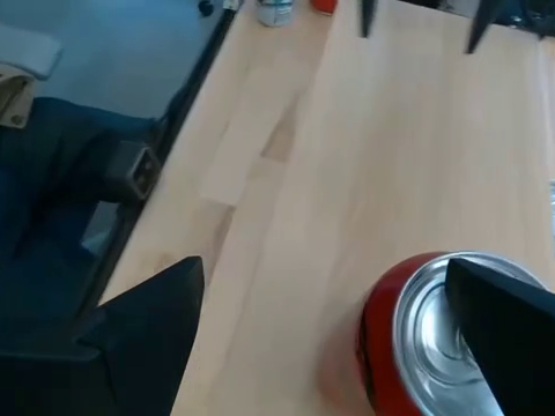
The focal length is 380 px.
When you look at this photo, can you tell me which of the two, point (339,287) or point (452,163), is positioned farther away from the camera that took it? Tell me briefly.
Point (452,163).
Camera-to-point (486,88) range? Tell me briefly.
Roughly 29.7 cm from the viewpoint.
Relative to point (316,301), how far back does point (192,253) sit? Tell me briefly.
16.3 cm farther.
What's the camera depth reading for point (523,252)? Tell me briefly.
Close to 23.8 cm.
depth of point (526,210)
Tell me briefly.
Maybe 25.1 cm.
